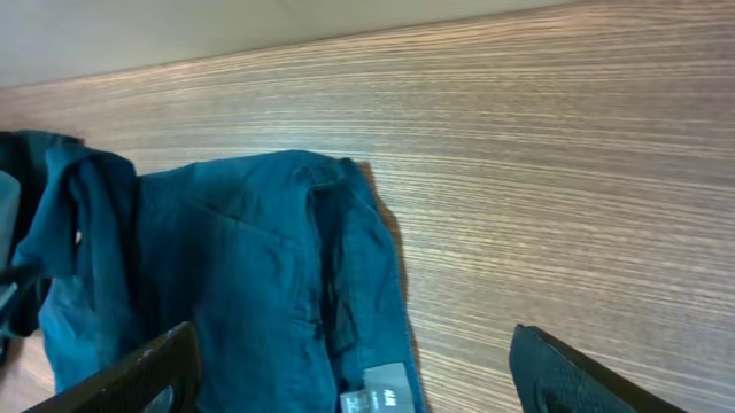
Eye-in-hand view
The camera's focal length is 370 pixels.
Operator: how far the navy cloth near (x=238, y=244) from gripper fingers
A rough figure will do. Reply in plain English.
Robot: That's about 243 mm.
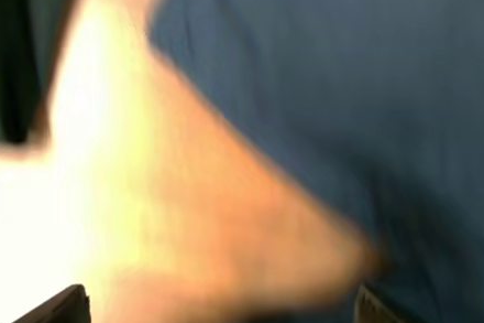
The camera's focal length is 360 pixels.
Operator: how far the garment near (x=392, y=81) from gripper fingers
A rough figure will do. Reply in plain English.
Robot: That's about 177 mm.
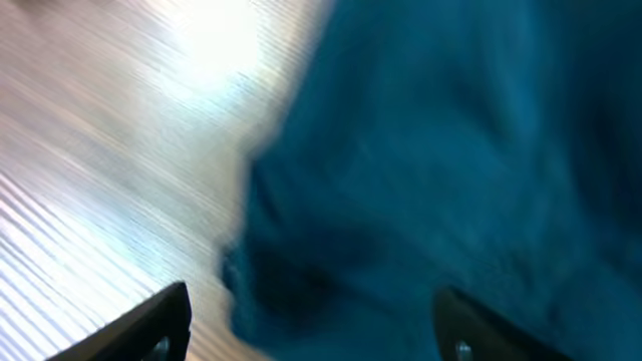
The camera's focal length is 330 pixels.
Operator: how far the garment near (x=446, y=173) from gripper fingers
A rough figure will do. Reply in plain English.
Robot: That's about 107 mm.
